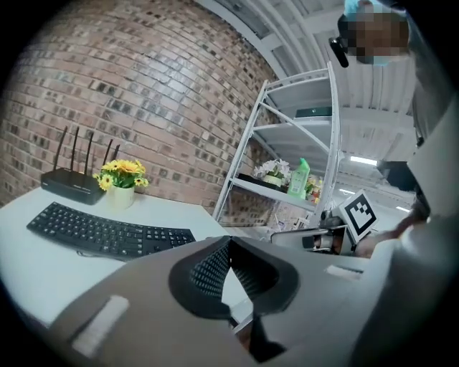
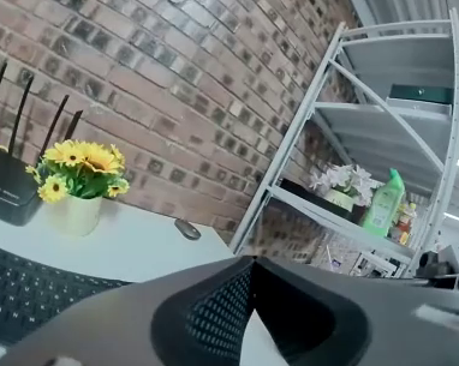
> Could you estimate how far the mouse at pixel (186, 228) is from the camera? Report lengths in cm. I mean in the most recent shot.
The mouse at pixel (186, 228) sits 57.0 centimetres from the camera.
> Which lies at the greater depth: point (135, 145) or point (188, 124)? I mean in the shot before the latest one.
Of point (135, 145) and point (188, 124), the one with the larger depth is point (188, 124).
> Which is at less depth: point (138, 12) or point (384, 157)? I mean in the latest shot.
Weighing point (138, 12) against point (384, 157) for camera distance, the nearer is point (138, 12).
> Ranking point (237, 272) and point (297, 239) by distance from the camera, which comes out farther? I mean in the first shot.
When point (237, 272) and point (297, 239) are compared by camera distance, the farther is point (297, 239).
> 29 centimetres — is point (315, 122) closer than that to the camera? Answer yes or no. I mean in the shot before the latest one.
no
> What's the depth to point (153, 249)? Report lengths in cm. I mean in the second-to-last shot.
Point (153, 249) lies at roughly 19.5 centimetres from the camera.
